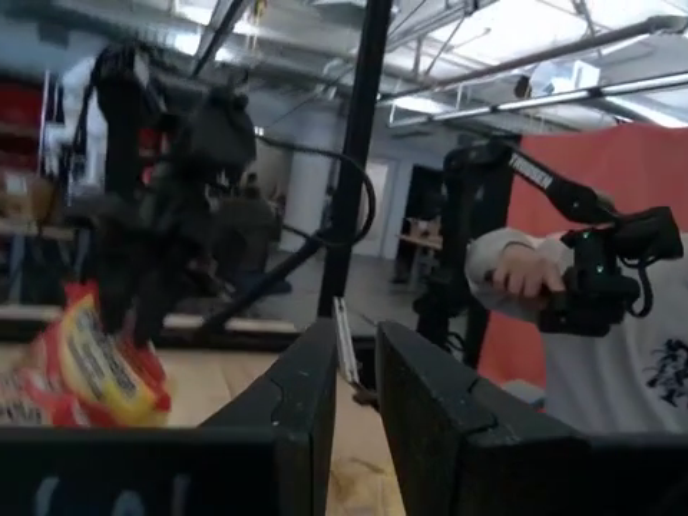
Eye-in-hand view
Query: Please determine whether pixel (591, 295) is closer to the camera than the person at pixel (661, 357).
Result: Yes
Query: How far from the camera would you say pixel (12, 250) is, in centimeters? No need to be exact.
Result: 258 centimeters
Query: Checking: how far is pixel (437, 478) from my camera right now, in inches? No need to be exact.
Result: 3 inches
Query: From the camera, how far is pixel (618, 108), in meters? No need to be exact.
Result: 4.56 meters
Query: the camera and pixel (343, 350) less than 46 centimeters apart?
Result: No
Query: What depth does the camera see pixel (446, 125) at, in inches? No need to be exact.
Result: 207 inches
